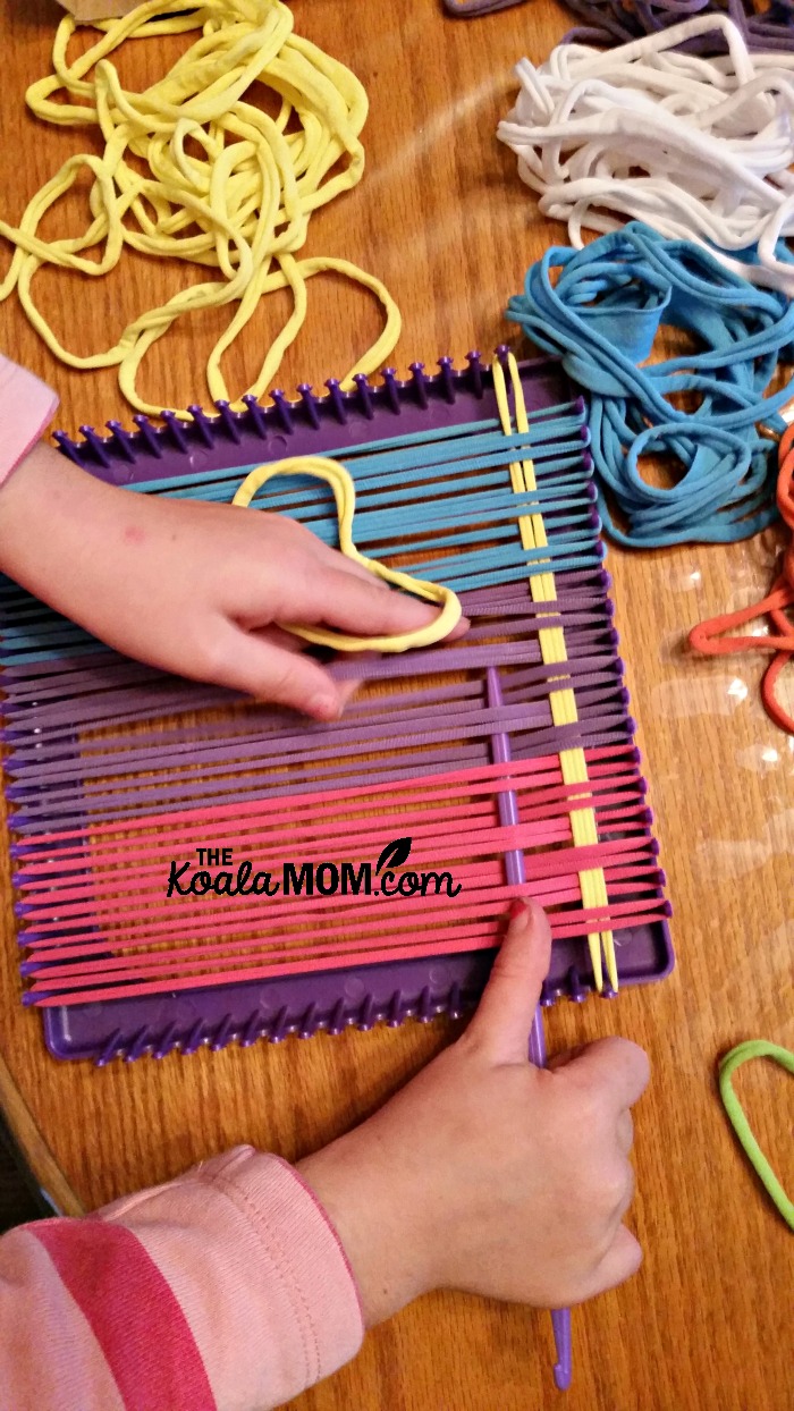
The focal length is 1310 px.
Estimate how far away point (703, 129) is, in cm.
35.8
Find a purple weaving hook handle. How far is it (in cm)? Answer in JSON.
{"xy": [538, 1022], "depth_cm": 34.4}
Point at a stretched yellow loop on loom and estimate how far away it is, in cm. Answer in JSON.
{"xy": [560, 698], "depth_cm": 34.8}
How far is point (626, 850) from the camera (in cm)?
34.5
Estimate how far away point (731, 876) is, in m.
0.349
